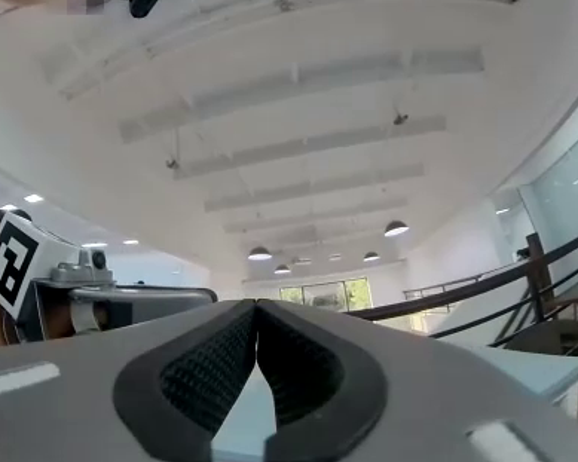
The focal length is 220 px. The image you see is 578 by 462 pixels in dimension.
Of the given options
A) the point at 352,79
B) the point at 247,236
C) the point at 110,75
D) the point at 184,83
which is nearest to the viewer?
the point at 110,75

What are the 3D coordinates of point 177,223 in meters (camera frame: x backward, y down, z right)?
(-4.904, -0.108, -2.603)

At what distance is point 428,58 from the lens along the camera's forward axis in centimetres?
229.6

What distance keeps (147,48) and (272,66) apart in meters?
1.440

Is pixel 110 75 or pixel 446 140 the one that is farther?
pixel 446 140

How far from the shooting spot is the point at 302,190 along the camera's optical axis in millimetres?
5179

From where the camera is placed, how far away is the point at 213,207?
519.2 cm

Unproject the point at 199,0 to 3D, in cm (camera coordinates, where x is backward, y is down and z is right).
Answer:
(-121.4, -197.6, -72.6)

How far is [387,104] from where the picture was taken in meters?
3.106

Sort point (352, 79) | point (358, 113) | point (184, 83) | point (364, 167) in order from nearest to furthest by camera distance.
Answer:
point (184, 83) → point (352, 79) → point (358, 113) → point (364, 167)

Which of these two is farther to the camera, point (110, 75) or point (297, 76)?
point (297, 76)

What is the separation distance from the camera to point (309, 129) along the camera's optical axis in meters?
3.467

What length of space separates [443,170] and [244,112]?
13.666 ft

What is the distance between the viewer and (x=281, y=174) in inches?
182.22

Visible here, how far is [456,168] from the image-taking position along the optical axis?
3.801m

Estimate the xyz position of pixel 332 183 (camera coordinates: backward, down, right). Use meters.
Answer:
(-5.147, -1.080, 1.017)

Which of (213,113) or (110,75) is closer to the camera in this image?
(110,75)

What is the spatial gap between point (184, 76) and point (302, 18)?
5.003 ft

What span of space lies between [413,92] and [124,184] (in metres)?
5.266

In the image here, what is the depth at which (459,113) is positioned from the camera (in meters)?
3.190

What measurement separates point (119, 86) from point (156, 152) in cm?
138.1

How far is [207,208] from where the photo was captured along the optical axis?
5.218 metres

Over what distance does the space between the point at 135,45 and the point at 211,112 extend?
1.327m
